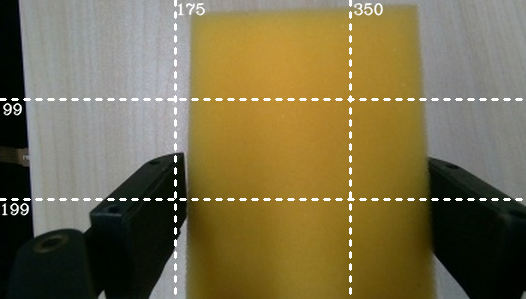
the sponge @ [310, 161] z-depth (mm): 74
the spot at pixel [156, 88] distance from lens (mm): 127
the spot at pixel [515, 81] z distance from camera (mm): 115
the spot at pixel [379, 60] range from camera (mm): 75
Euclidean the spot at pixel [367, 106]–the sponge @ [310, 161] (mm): 20
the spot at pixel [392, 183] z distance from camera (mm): 73
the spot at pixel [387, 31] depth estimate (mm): 76
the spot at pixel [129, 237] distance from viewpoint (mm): 63
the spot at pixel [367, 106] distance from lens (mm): 74
